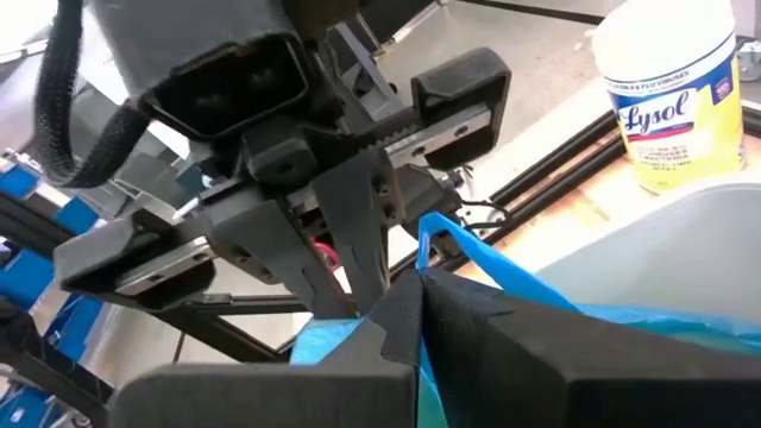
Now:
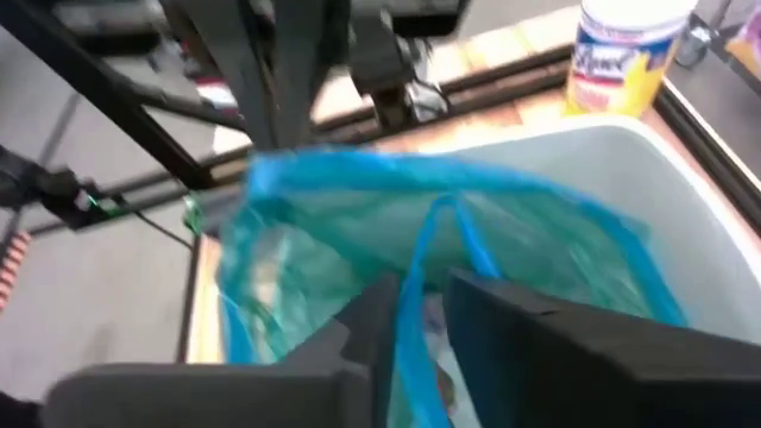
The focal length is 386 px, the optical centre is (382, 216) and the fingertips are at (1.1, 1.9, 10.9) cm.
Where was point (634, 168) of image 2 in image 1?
out of view
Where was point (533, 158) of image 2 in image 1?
[623, 260]
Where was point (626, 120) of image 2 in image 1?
[725, 176]
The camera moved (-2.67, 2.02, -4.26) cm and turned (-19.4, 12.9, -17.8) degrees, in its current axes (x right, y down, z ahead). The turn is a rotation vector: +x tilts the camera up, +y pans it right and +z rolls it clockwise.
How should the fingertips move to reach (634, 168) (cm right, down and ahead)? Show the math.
Same point in image 1: out of view, so can't triangulate
Depth by eye ≈ 21.9 cm
Right of the camera ≈ 14.5 cm
Down from the camera ≈ -2.8 cm
Offset = (right, down, depth) − fingertips = (14.5, -2.8, 21.9) − (1.1, 1.9, 10.9) = (13.4, -4.7, 11.0) cm
Between the fingers? no
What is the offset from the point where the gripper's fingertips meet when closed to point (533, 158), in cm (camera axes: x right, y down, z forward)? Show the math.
Same point in image 1: (623, 260)
Lens distortion: small
Without the rotation = (623, 260) rotated by (19.4, -12.9, 17.8) degrees = (512, 184)
Disparity in y = 184 − 158 = 26 px
Pixels from centre = 184 − 216 = -32 px
Depth = (focal length × move down − pixels from centre × move ahead) ÷ disparity = (386 × 2.02 − (-32) × (-4.26)) ÷ 26 = (779.72 − 136.32) ÷ 26 = 643.4 ÷ 26 = 24.7 cm
Right of the camera = (x − centre x) × depth ÷ focal length = (533 − 382) × 24.7 ÷ 386 = 9.7 cm
Down from the camera = (y − centre y) × depth ÷ focal length = (158 − 216) × 24.7 ÷ 386 = -3.7 cm
Offset = (right, down, depth) − fingertips = (9.7, -3.7, 24.7) − (1.1, 1.9, 10.9) = (8.6, -5.6, 13.8) cm
Between the fingers? no
